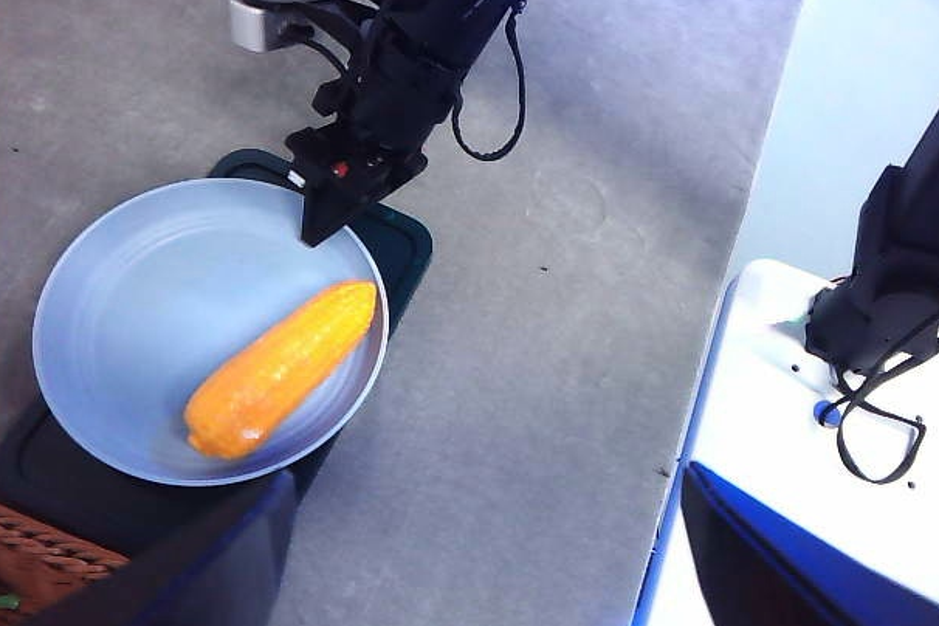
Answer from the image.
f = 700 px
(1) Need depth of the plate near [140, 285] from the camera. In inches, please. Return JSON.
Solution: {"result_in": 17.8}
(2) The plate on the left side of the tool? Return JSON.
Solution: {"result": true}
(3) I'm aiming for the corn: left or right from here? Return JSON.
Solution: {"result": "left"}
